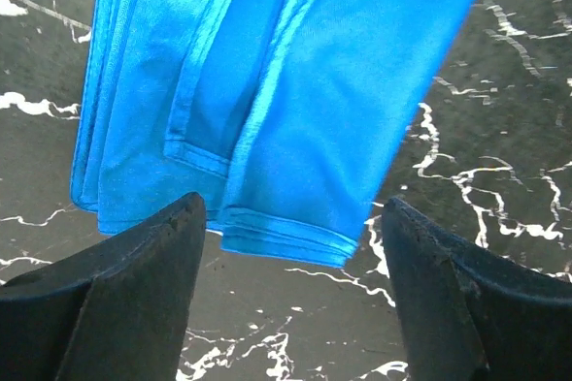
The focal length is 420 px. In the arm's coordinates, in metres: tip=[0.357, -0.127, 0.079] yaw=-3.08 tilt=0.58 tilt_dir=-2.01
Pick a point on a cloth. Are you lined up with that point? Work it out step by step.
Cloth: pixel (279, 19)
Spot straight below the gripper: (259, 150)
Offset right in the image ≈ 0.012 m
Offset up in the image ≈ 0.058 m
Image right, in the arm's axes = (cos(yaw), sin(yaw)) = (cos(-3.08), sin(-3.08)) = (-0.998, -0.062)
Image up, in the arm's axes = (-sin(yaw), cos(yaw)) = (0.062, -0.998)
Move = offset right · image right + offset up · image up = 0.012 · (-0.998, -0.062) + 0.058 · (0.062, -0.998) = (-0.008, -0.059) m
New position = tip + move = (0.357, -0.127) + (-0.008, -0.059) = (0.349, -0.186) m
Length of the move = √((-0.008)² + (-0.059)²) = 0.060 m
Lined up (within 0.02 m)? 0.060 ≥ 0.02, so no
